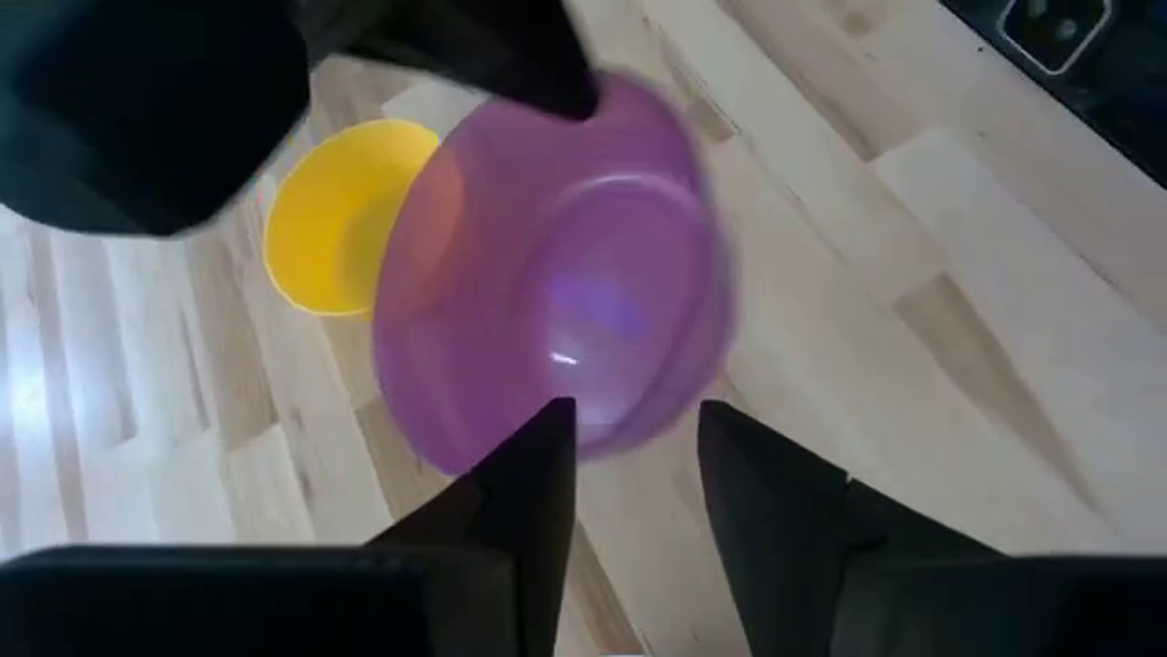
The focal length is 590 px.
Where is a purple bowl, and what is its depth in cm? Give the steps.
Location: (557, 283)
Edge pixels: (374, 319), (721, 236)
Apparent size = sqrt((721 - 374)**2 + (319 - 236)**2) = 357 px
Real size ~ 11.5 cm
Depth = focal length * real size / apparent size = 590 * 11.5 / 357 = 19.0 cm
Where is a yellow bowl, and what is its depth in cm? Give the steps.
Location: (347, 185)
Edge pixels: (300, 308), (377, 120)
Apparent size = sqrt((377 - 300)**2 + (308 - 120)**2) = 203 px
Real size ~ 11.6 cm
Depth = focal length * real size / apparent size = 590 * 11.6 / 203 = 33.7 cm
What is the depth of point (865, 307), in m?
0.289
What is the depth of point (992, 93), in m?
0.311
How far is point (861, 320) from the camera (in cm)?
28.8
